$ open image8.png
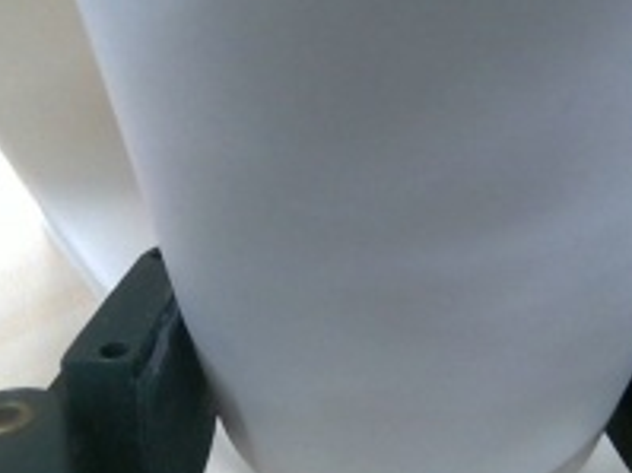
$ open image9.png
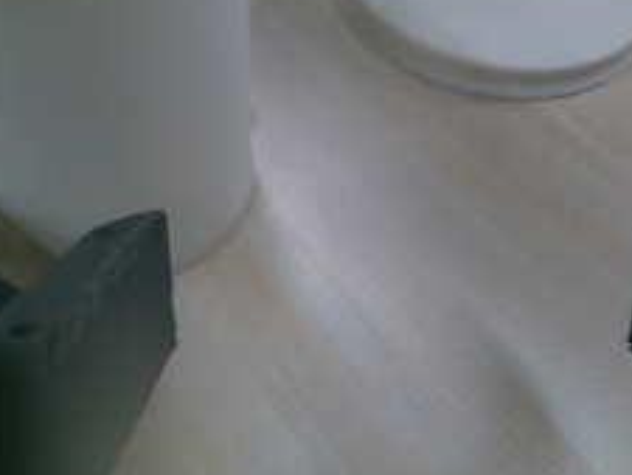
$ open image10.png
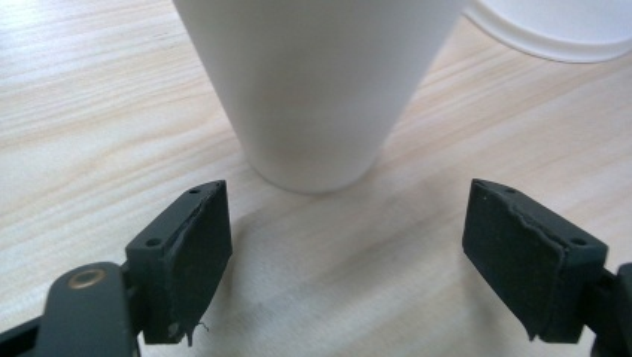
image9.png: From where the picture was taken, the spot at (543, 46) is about 187 millimetres away.
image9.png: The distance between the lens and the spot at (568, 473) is 137 millimetres.
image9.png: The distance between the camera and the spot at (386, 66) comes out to 191 millimetres.
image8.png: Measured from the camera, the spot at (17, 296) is 168 millimetres away.
